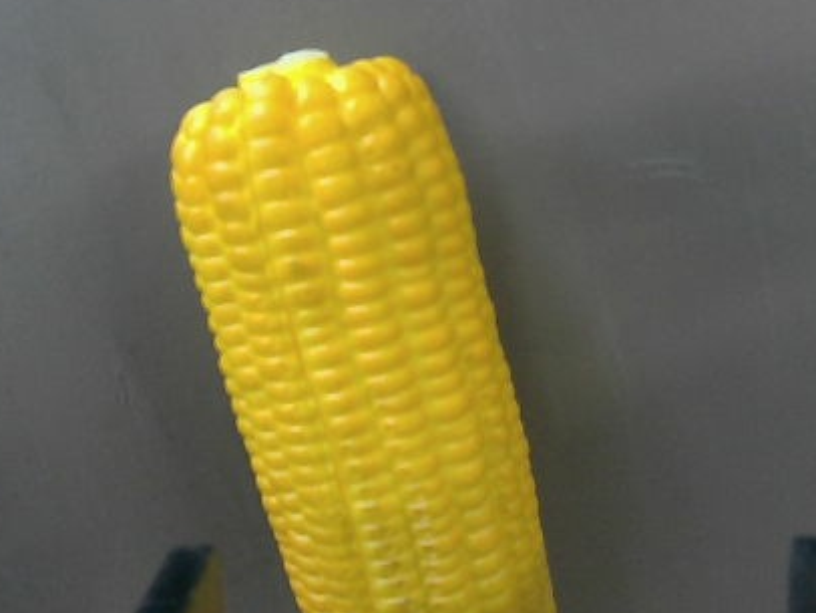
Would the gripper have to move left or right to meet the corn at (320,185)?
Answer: left
